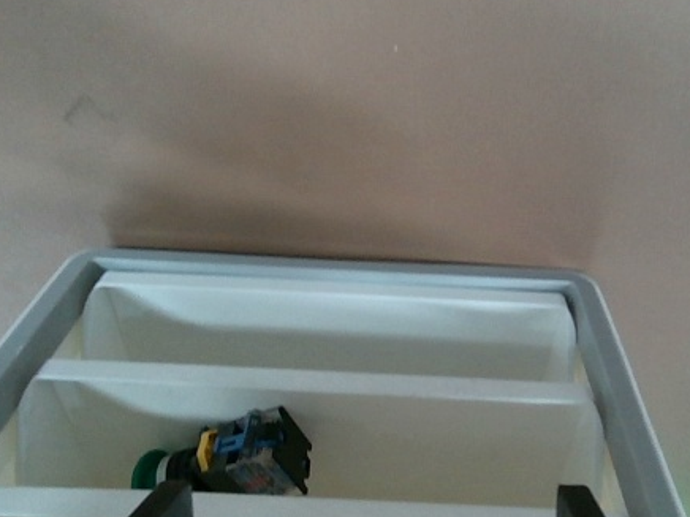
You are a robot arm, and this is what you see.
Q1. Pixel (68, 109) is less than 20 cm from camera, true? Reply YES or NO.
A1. NO

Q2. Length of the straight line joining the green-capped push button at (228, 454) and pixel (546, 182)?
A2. Between the green-capped push button at (228, 454) and pixel (546, 182), the distance is 20.0 cm.

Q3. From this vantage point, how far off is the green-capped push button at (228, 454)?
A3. The camera sees the green-capped push button at (228, 454) at a depth of 27.9 cm.

